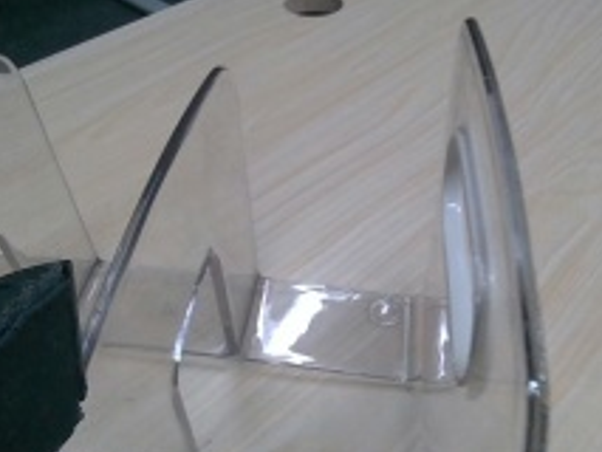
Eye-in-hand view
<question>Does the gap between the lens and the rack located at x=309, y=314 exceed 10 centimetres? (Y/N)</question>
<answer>Y</answer>
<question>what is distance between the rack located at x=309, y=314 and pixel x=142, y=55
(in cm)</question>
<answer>About 27.3 centimetres.</answer>
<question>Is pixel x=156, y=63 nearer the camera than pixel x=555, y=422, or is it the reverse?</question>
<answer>Should be pixel x=555, y=422.</answer>
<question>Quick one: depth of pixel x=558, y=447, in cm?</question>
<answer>23.3 centimetres.</answer>
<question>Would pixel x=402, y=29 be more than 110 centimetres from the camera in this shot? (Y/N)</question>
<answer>N</answer>
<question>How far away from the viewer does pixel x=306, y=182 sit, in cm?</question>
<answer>It's roughly 35.1 centimetres from the lens.</answer>
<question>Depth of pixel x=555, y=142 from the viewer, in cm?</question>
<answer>Looks like 37.3 centimetres.</answer>
